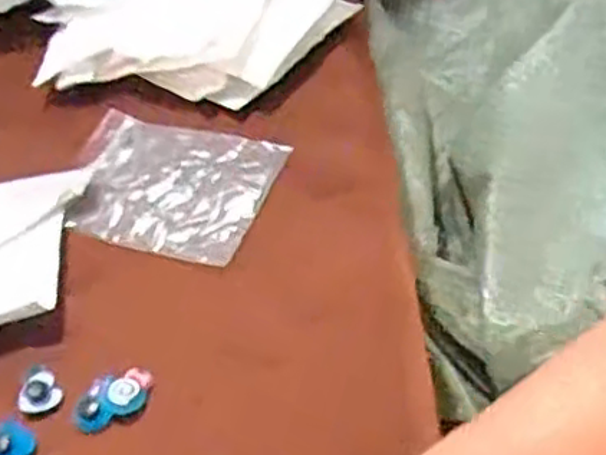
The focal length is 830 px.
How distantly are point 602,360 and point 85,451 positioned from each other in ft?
0.763

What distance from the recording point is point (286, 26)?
20.32 inches

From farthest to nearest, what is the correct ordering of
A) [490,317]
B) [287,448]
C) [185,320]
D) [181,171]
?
[490,317] > [181,171] > [185,320] > [287,448]

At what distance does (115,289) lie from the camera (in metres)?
0.438

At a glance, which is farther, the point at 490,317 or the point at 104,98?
the point at 490,317

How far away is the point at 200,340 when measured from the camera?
41.3 centimetres

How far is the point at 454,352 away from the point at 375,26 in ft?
1.551

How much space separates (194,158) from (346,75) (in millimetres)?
110

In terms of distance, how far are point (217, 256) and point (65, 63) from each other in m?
0.181

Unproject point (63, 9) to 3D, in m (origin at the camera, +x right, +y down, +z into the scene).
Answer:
(-0.157, -0.144, 0.550)

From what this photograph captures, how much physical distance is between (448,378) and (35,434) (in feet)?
1.186

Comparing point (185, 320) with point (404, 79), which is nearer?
point (185, 320)

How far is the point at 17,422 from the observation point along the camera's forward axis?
40.0 cm

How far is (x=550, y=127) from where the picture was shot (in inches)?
32.44

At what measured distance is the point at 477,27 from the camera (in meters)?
1.021

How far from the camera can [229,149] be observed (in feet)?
1.572

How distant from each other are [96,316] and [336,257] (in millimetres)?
125

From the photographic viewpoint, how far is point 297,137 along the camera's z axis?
47.9cm

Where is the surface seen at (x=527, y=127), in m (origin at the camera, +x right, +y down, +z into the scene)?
(0.228, -0.102, 0.819)

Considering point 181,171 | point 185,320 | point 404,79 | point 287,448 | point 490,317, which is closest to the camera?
point 287,448

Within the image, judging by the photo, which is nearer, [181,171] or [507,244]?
[181,171]

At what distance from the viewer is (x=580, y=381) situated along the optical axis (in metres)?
0.300

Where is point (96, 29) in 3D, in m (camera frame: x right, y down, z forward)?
(-0.129, -0.125, 0.525)
